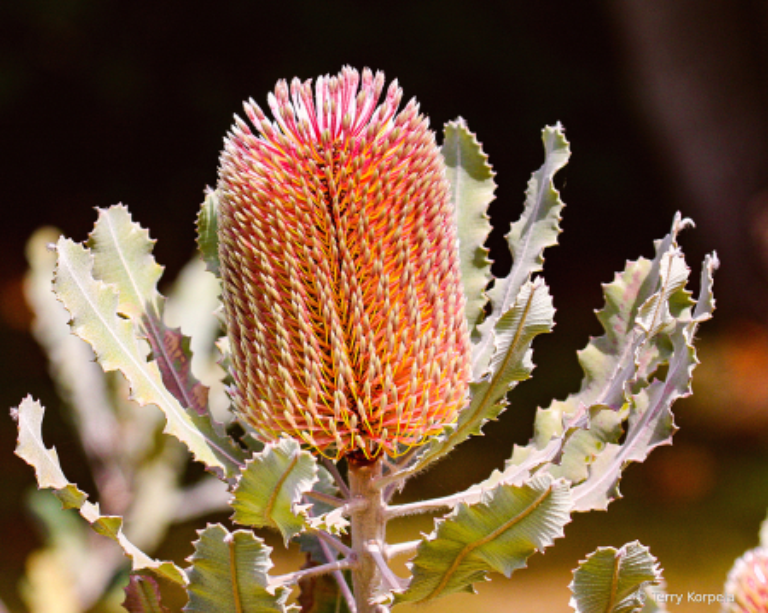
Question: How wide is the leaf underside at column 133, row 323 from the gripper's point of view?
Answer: about 0.9 in

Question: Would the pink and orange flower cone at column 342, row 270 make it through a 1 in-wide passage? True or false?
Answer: false

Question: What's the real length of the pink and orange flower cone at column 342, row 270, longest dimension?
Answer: about 4.2 in

